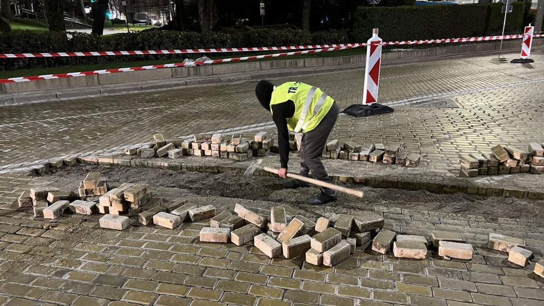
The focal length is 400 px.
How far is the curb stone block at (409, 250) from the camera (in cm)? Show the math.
Opposite edges: (392, 248), (427, 251)
True span ≈ 30.9 cm
Apparent span = sqrt((427 - 392)^2 + (251 - 248)^2) = 35 px
Distance from the camera = focal length * true span / apparent span = 400 * 30.9 / 35 = 353.1 cm
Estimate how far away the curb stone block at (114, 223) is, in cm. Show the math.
Opposite edges: (99, 220), (129, 224)
True span ≈ 32.4 cm
Apparent span = sqrt((129 - 99)^2 + (224 - 220)^2) = 30 px
Distance from the camera = focal length * true span / apparent span = 400 * 32.4 / 30 = 432.0 cm
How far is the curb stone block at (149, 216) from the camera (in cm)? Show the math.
Opposite edges: (138, 220), (166, 209)
True span ≈ 32.0 cm
Apparent span = sqrt((166 - 138)^2 + (220 - 209)^2) = 30 px
Distance from the camera = focal length * true span / apparent span = 400 * 32.0 / 30 = 426.7 cm
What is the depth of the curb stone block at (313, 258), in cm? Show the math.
Opposite edges: (305, 257), (322, 257)
True span ≈ 15.1 cm
Apparent span = 322 - 305 = 17 px
Distance from the camera = focal length * true span / apparent span = 400 * 15.1 / 17 = 355.3 cm
